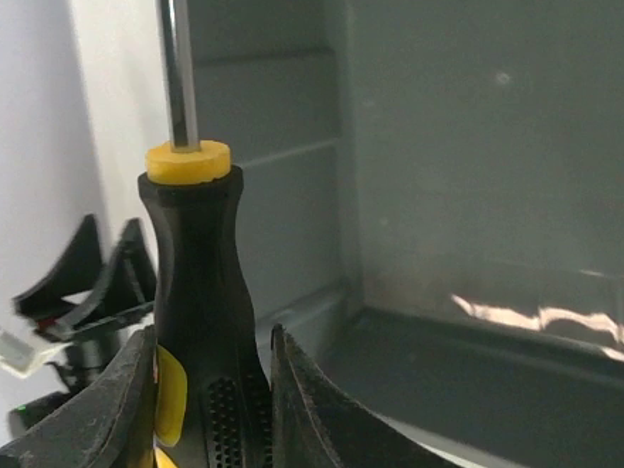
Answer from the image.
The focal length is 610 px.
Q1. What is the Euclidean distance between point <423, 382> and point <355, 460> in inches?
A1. Approximately 16.2 inches

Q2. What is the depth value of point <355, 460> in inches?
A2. Approximately 2.8 inches

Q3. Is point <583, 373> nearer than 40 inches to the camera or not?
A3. Yes

